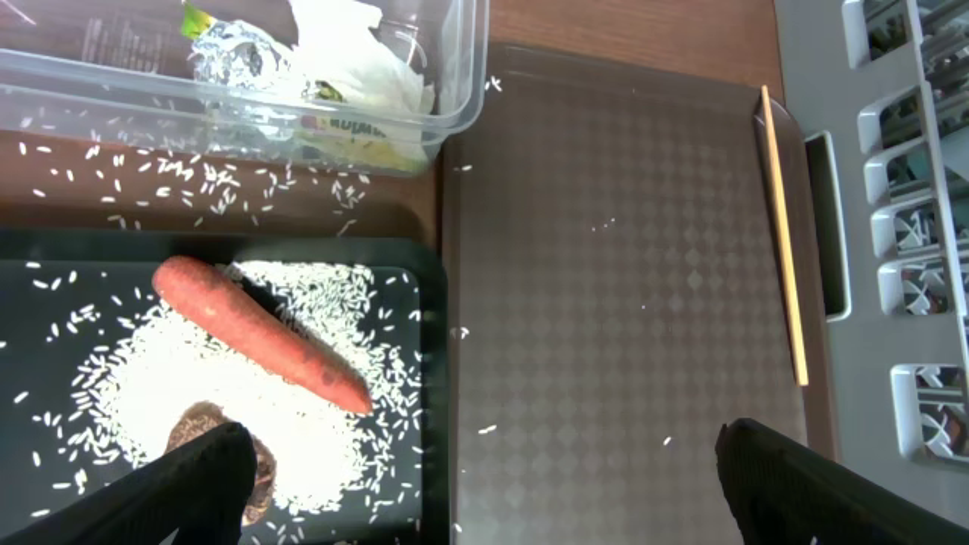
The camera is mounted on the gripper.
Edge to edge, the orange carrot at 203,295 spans 0.023 m.
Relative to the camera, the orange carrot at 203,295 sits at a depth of 0.252 m.
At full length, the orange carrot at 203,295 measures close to 0.134 m.
